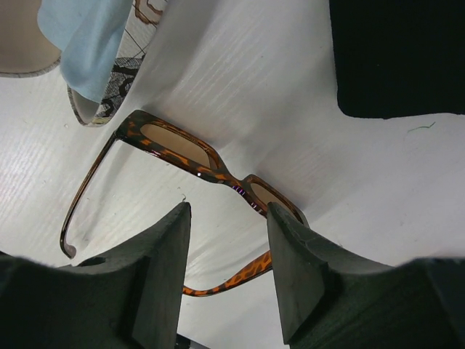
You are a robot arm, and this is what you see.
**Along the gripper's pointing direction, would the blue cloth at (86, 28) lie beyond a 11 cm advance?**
No

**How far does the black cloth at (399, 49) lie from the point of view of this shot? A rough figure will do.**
14 cm

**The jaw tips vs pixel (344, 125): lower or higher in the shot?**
Lower

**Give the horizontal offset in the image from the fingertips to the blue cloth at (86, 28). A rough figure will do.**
6 cm to the left

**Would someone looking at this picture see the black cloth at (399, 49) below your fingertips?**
No

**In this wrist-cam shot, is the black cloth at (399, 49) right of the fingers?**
Yes

